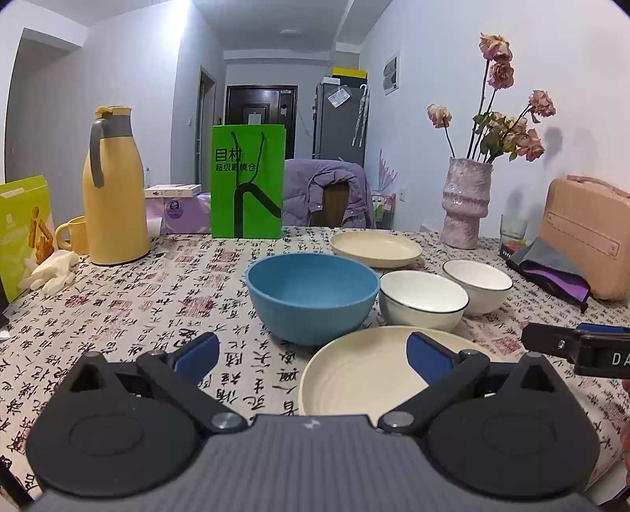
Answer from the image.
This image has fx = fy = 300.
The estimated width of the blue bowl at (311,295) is 12.7 cm.
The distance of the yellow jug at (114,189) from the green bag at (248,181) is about 31.5 cm.
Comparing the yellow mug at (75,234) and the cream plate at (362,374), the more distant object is the yellow mug.
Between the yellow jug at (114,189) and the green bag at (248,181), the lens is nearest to the yellow jug.
